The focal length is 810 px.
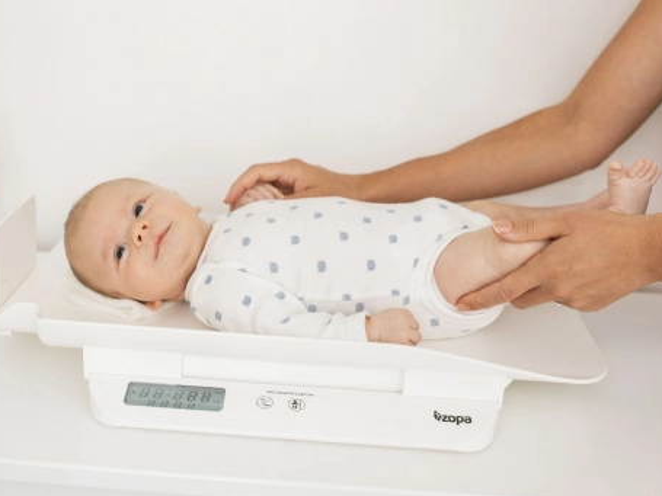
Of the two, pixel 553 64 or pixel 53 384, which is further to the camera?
pixel 553 64

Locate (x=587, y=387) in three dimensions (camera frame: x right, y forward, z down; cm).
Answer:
(33, 107, 18)

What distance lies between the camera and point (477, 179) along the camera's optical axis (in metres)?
1.27

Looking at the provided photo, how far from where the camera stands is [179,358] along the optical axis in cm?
94

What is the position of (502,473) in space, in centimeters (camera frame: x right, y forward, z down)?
(18, 88, 24)

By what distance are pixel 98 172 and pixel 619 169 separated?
826 mm

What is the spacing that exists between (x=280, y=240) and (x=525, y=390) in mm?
366

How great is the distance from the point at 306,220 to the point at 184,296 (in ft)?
0.64

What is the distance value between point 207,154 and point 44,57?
31 cm

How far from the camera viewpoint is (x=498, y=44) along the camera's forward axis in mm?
1293

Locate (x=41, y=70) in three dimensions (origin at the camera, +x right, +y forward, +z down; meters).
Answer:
(-0.48, 1.32, -0.30)

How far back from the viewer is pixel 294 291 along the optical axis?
101cm

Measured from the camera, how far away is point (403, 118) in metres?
1.34

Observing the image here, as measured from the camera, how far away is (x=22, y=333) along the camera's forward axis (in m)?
1.11

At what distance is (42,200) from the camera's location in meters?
1.39

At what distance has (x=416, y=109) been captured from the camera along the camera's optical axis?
52.5 inches

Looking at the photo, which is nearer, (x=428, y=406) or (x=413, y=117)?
(x=428, y=406)

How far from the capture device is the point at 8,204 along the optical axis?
1410 mm

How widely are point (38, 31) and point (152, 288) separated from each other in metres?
0.55

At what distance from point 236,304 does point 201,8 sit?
21.7 inches

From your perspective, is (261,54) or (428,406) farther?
(261,54)
